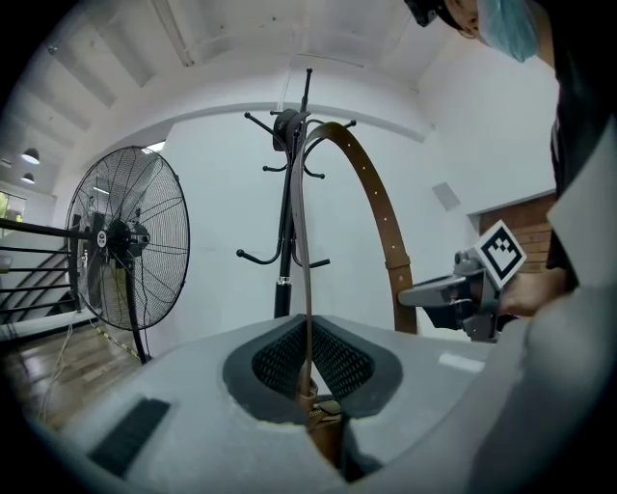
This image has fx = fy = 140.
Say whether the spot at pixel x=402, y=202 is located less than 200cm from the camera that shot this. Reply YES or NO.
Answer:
YES
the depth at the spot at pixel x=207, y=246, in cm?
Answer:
75.3
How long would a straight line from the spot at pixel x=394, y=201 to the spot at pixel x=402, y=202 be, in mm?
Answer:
68
